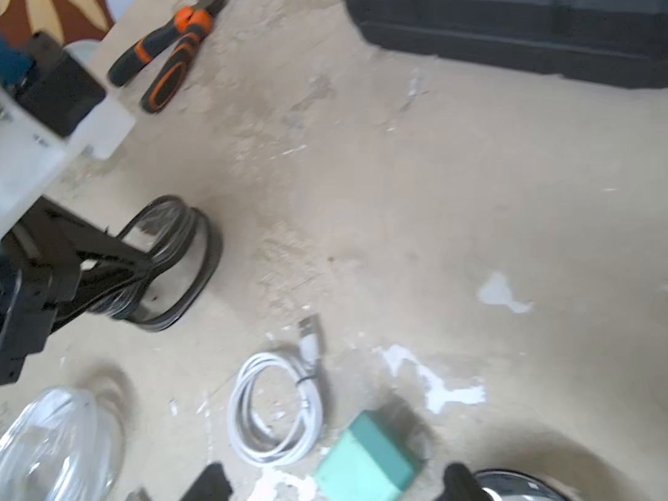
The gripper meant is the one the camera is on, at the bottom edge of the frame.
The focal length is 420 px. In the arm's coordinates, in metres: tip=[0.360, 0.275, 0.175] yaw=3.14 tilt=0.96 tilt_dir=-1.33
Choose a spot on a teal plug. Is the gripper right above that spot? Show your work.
Teal plug: pixel (367, 475)
Going straight down, the gripper lands at: (431, 479)
Error right in the picture ≈ -0.029 m
Error up in the picture ≈ 0.002 m
Picture right, in the arm's axes = (cos(yaw), sin(yaw)) = (cos(3.14), sin(3.14)) = (-1.000, 0.002)
Picture up, in the arm's axes = (-sin(yaw), cos(yaw)) = (-0.002, -1.000)
Move = error right × picture right + error up × picture up = -0.029 × (-1.000, 0.002) + 0.002 × (-0.002, -1.000) = (0.029, -0.002) m
Goal = tip + move = (0.360, 0.275) + (0.029, -0.002) = (0.389, 0.273) m
Length of the move = √(0.029² + (-0.002)²) = 0.029 m
Lined up (within 0.02 m)? 0.029 ≥ 0.02, so no
